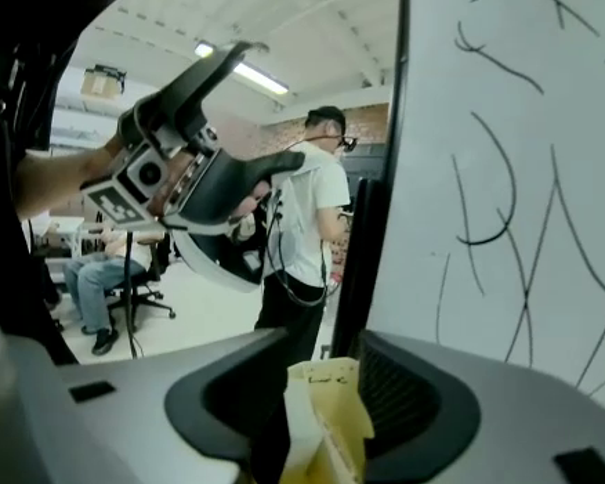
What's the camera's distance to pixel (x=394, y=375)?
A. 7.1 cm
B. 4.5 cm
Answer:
A
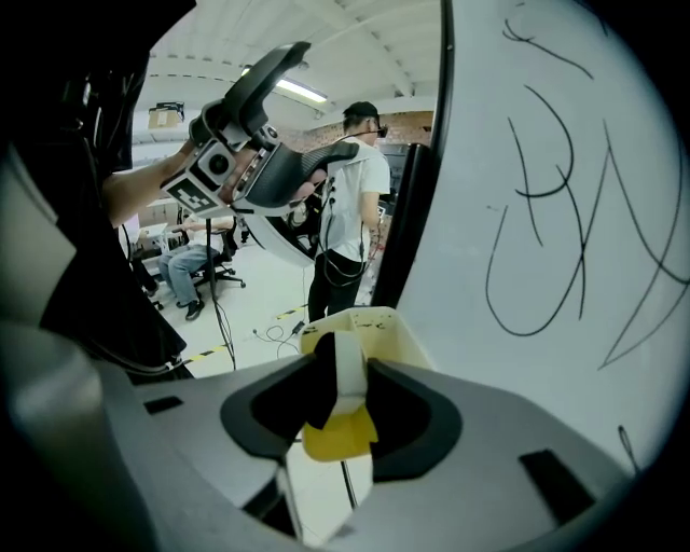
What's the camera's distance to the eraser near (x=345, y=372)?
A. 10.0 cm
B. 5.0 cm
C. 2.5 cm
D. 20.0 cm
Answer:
A
